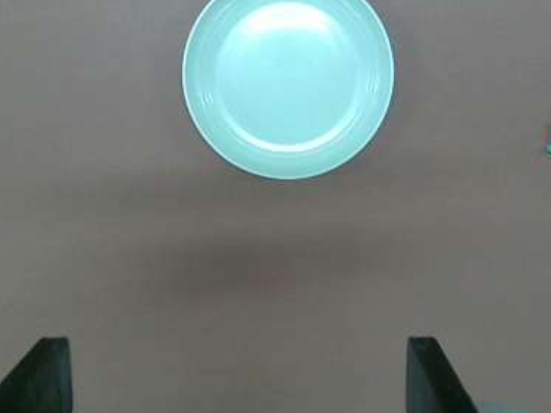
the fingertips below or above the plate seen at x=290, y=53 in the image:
Below.
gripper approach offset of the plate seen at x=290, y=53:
39.6cm.
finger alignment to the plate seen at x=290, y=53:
2.3cm to the right, 10.6cm up.
